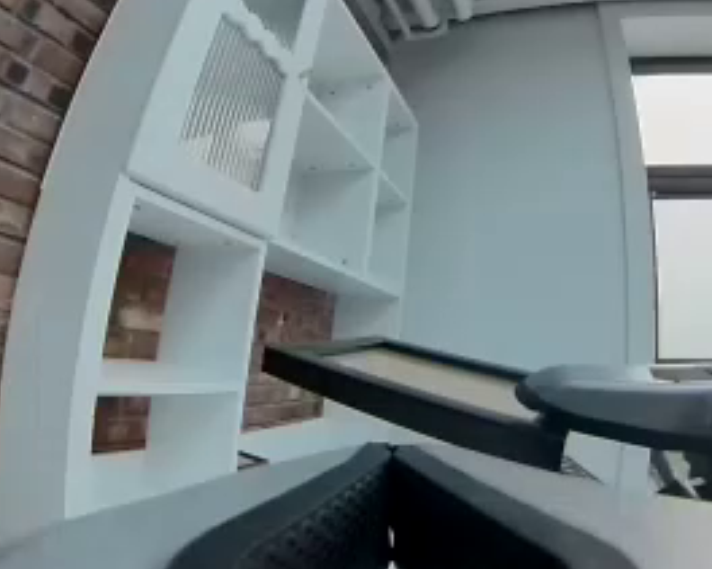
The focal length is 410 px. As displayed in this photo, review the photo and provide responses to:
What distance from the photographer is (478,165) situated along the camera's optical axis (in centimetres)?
157.6

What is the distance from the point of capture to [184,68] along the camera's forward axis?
49.5 centimetres

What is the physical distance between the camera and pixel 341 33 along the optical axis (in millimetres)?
960

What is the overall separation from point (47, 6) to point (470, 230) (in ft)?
4.765

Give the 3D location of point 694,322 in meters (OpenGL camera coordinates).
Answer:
(1.388, -0.183, -1.367)

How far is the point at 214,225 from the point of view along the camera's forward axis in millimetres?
596

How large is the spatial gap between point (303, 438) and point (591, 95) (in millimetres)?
1709

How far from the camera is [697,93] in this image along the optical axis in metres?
1.460

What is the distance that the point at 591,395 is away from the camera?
14.6cm

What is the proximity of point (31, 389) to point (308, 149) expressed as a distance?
81.2 cm

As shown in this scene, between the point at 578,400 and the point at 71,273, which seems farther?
the point at 71,273

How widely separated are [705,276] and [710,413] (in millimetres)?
1822

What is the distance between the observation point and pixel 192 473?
67.8cm

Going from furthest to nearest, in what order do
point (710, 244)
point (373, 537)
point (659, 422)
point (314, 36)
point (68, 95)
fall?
point (710, 244)
point (314, 36)
point (68, 95)
point (659, 422)
point (373, 537)

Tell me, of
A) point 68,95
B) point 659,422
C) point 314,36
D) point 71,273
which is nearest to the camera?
point 659,422

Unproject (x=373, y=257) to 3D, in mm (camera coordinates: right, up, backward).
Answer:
(57, 89, -1336)

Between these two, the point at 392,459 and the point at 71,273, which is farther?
the point at 71,273

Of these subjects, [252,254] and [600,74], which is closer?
[252,254]

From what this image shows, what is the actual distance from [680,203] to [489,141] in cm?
91.8

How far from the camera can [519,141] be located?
1.523 meters

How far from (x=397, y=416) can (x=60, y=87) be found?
803mm

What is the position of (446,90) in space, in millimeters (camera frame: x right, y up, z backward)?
(406, 888, -1701)

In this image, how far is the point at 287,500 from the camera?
0.082 m
